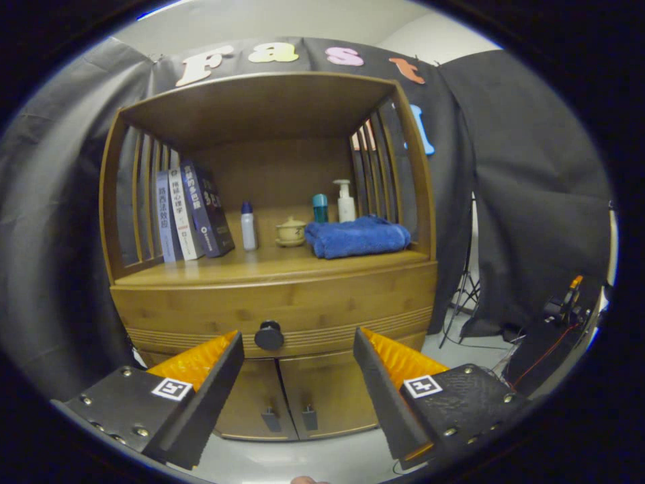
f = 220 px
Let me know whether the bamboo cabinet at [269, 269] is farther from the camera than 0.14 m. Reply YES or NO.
YES.
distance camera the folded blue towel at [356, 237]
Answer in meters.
Roughly 0.357 m.
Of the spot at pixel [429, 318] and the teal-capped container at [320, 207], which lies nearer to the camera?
the spot at pixel [429, 318]
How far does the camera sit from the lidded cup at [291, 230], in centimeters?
The camera is 51.9 cm from the lidded cup at [291, 230].
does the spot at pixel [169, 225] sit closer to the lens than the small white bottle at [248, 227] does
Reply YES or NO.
YES.
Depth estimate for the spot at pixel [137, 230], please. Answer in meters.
Depth: 0.319 m.
